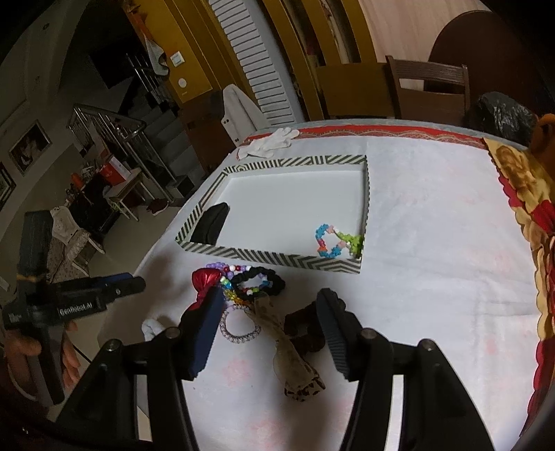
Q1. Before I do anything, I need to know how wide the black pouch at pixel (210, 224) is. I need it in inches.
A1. 1.9 inches

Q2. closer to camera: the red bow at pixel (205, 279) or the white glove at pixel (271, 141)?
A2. The red bow

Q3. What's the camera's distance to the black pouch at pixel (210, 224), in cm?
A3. 37.7 centimeters

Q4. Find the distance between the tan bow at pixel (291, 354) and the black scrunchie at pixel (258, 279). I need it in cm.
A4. 13.2 centimeters

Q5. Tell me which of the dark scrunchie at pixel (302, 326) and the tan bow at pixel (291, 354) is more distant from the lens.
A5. The dark scrunchie

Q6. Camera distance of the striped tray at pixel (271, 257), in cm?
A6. 28.8 centimeters

